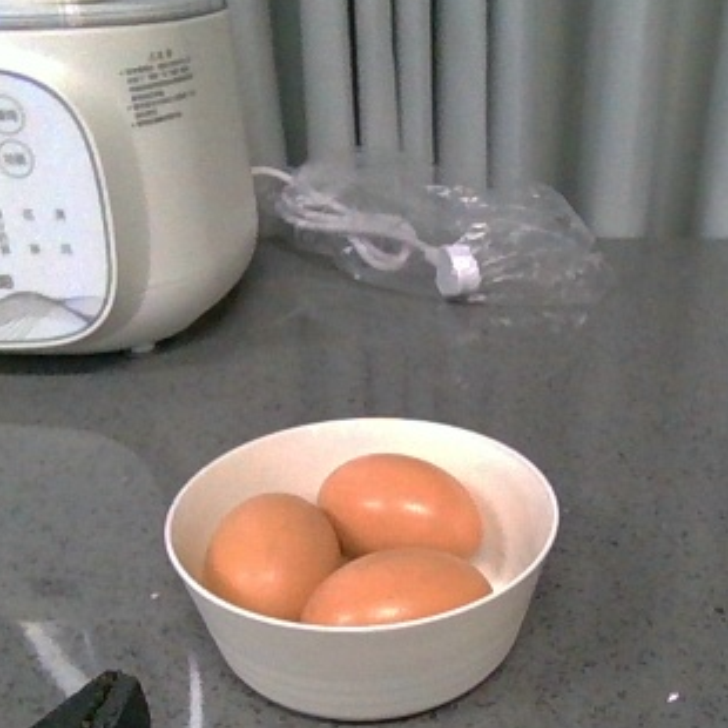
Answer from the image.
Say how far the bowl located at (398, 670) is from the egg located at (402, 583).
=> 24 millimetres
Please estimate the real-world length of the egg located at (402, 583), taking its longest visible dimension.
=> 50 millimetres
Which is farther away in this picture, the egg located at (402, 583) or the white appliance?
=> the white appliance
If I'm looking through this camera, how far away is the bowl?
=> 252 millimetres
